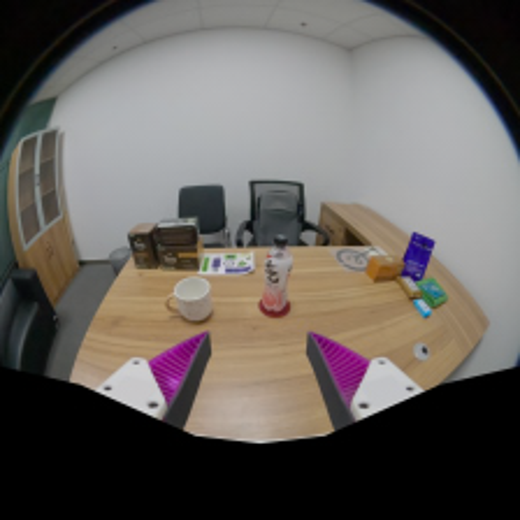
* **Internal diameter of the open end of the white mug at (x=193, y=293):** 8.1 centimeters
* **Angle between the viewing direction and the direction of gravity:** 58 degrees
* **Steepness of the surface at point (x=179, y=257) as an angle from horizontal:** 88 degrees
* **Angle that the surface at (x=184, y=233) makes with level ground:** 89 degrees
